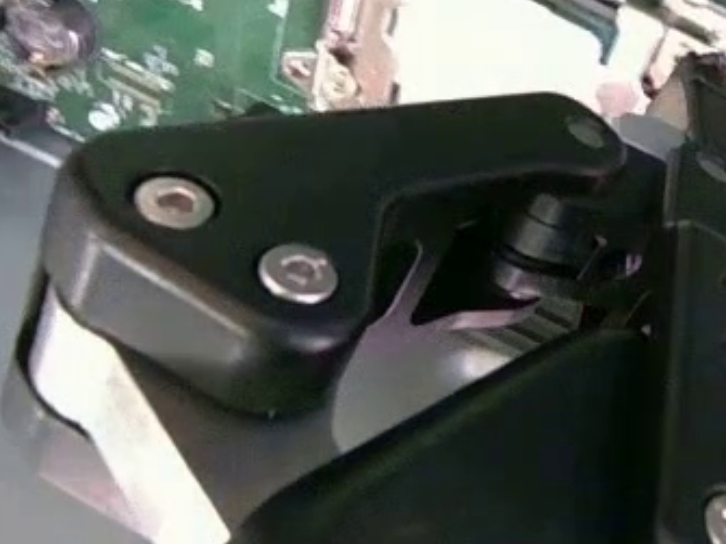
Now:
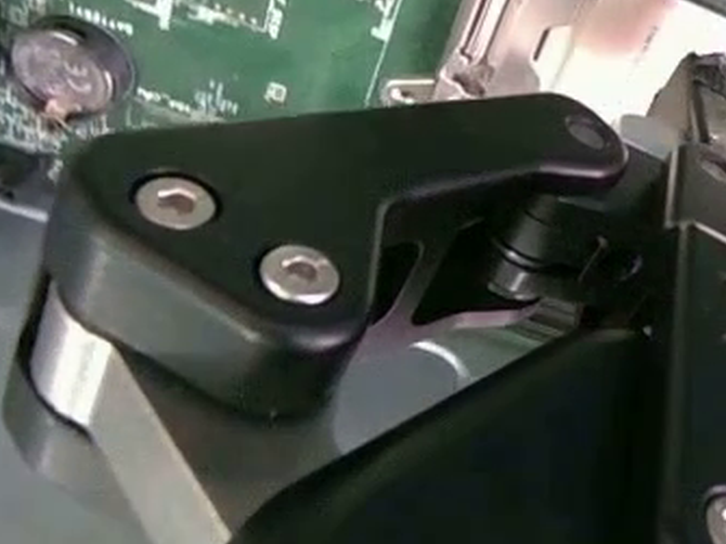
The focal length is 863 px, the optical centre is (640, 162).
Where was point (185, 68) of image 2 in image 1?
[135, 33]
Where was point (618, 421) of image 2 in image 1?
on the gripper
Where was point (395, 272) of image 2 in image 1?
on the gripper
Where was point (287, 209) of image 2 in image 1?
on the gripper
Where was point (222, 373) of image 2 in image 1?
on the gripper
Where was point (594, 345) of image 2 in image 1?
on the gripper
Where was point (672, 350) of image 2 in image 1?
on the gripper
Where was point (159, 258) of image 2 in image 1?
on the gripper
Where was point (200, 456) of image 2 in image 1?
on the gripper
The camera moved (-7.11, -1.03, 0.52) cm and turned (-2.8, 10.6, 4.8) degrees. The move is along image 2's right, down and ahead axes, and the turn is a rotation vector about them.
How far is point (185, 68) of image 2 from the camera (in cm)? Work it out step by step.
Same point in image 1: (135, 33)
Lens distortion: small
Without the rotation = (135, 33) rotated by (2.8, -10.6, -4.8) degrees = (-127, 24)
Shift in x = -127 - 185 = -312 px
Pixels from centre = -127 - 640 = -767 px
Depth = (focal length · move right - pixels from centre · move ahead) / shift = (863 · (-7.11) - (-767) · 0.52) / (-312) = (-6135.93 - (-398.84)) / (-312) = -5737.09 / (-312) = 18.4 cm
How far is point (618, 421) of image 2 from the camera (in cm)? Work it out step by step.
Same point in image 1: it moves with the camera, so can't triangulate
Depth by eye ≈ 8.0 cm
